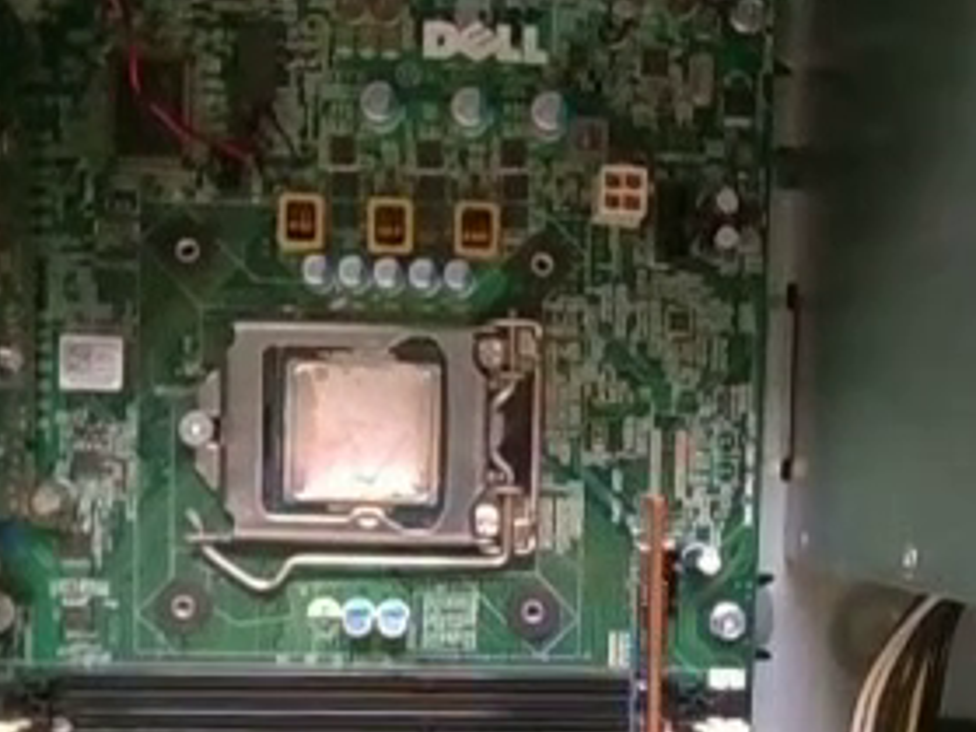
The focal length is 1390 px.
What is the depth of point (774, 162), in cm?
30.6
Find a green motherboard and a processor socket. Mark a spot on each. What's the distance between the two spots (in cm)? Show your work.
Green motherboard: pixel (197, 131), depth ~ 28.8 cm
Processor socket: pixel (383, 443), depth ~ 29.2 cm
Offset in the image plane ~ 7.5 cm
Depth offset = 29.2 - 28.8 = 0.4 cm
Distance = sqrt(offset in the image plane**2 + depth offset**2) = sqrt(7.5**2 + 0.4**2) = 7.5 cm
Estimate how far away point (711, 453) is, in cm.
30.5
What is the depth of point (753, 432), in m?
0.307
